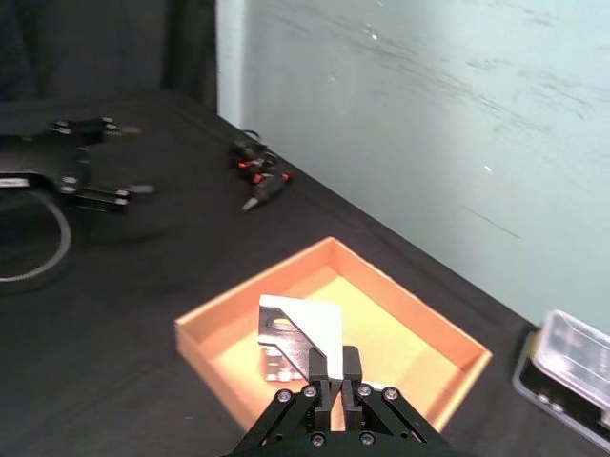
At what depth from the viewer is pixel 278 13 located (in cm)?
91.3

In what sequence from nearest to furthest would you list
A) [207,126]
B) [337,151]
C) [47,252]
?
[47,252] < [207,126] < [337,151]

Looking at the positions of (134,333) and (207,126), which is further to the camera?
(207,126)

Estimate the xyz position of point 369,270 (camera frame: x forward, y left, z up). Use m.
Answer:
(0.412, -0.071, -0.046)

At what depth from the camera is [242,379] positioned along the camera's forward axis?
32.0 centimetres

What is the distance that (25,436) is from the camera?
0.847ft

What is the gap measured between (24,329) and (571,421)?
1.611ft

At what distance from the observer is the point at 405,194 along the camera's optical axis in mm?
820

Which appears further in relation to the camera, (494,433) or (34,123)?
(34,123)

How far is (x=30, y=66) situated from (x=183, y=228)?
55.7cm

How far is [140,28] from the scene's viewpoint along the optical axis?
2.614ft

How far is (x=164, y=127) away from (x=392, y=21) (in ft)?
1.550

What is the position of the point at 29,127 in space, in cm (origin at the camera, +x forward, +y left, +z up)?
(59.2, 43.8, 16.3)

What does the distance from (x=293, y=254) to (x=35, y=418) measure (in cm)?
28.4

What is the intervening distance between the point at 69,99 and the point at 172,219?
41.3cm

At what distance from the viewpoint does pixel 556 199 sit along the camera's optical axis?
613 millimetres

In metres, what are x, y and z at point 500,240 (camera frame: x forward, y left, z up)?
(0.702, -0.370, -0.021)

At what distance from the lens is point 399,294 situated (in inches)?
15.50

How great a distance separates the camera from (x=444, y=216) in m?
0.769

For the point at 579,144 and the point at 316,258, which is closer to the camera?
the point at 316,258

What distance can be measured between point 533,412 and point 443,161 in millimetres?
493

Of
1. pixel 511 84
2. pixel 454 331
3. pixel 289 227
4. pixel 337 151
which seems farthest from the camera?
pixel 337 151

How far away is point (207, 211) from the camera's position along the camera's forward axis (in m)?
0.495
